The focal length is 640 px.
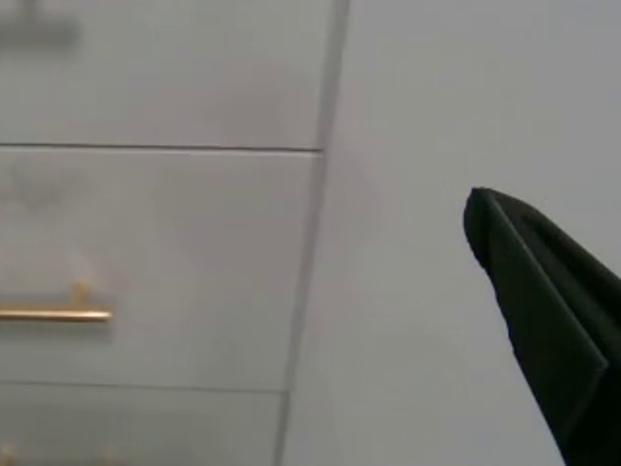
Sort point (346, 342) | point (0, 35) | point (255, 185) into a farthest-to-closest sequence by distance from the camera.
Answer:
point (346, 342) → point (255, 185) → point (0, 35)

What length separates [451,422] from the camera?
605mm

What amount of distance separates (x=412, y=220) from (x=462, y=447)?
0.996ft

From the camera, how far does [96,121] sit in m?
0.35

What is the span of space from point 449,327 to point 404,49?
0.24m

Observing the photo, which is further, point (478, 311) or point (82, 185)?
point (478, 311)

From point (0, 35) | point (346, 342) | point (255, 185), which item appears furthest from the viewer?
point (346, 342)

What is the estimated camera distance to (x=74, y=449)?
57.6 centimetres

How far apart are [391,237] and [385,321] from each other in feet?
0.28

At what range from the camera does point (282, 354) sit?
51.0 centimetres

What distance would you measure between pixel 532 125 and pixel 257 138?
6.32 inches

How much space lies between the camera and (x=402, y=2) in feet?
1.10

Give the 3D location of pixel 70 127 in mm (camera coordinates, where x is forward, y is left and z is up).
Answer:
(347, 138, 62)

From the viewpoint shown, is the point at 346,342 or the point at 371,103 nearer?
the point at 371,103

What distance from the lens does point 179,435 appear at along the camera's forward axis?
22.67 inches

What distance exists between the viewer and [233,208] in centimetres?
40.5

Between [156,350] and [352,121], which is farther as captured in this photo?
[156,350]

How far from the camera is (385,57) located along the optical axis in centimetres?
35.4

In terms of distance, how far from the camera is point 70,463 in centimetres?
59.2

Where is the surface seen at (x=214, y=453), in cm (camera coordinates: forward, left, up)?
(60.3, 9.3, -21.1)

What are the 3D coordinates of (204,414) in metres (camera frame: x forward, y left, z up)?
(0.555, 0.094, -0.161)

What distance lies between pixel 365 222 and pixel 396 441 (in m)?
0.28

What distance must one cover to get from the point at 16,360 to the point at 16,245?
0.422 feet
